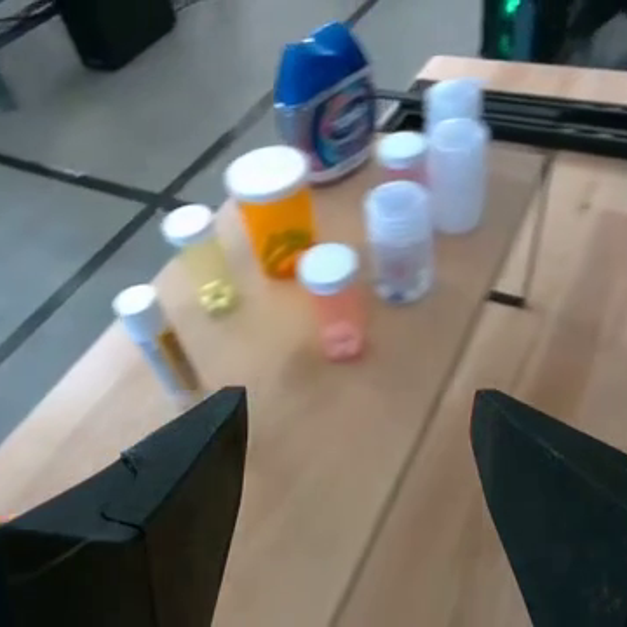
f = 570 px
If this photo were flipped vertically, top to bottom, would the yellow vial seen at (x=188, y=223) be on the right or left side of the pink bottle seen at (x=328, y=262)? left
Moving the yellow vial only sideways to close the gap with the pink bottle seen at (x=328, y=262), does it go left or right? right
